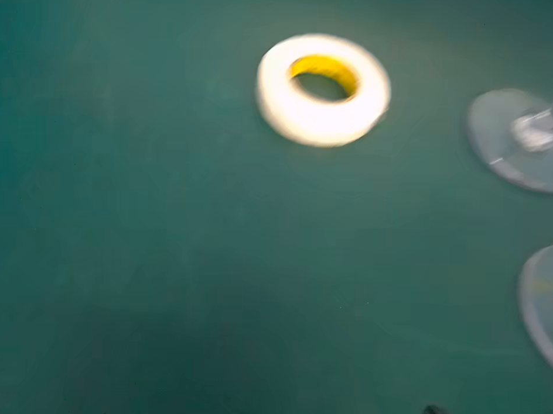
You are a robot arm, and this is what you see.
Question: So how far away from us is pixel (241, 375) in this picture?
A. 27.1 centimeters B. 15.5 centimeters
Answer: B

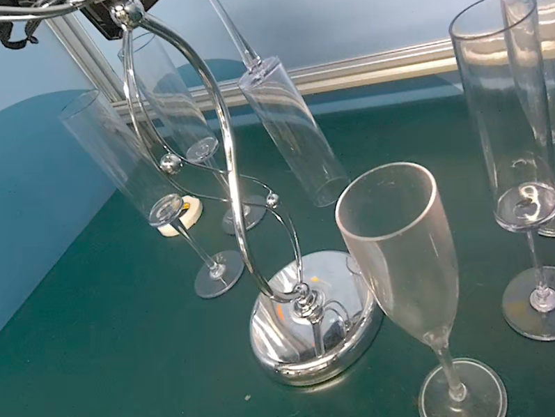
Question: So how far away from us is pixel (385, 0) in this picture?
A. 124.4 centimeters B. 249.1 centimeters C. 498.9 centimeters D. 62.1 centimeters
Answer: D

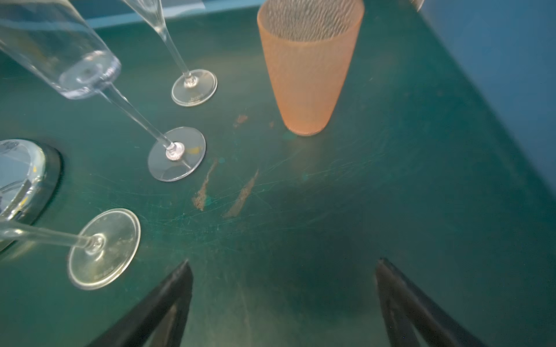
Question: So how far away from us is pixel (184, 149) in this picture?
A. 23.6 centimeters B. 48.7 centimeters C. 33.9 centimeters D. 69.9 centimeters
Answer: A

